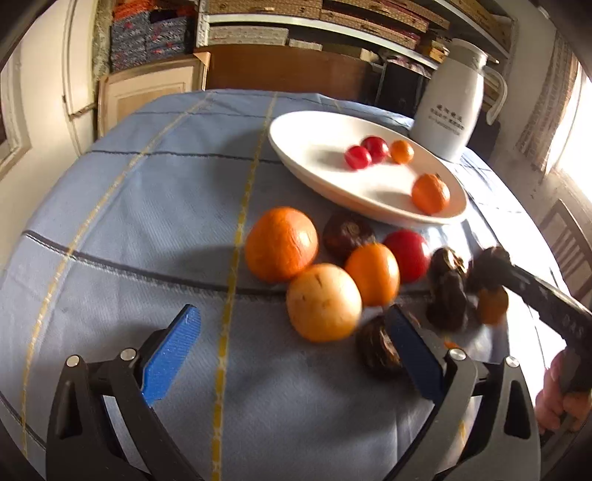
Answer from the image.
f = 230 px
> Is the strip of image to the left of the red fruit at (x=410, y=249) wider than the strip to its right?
Yes.
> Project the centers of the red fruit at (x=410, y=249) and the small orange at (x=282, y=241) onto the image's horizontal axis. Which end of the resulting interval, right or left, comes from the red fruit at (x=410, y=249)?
Right.
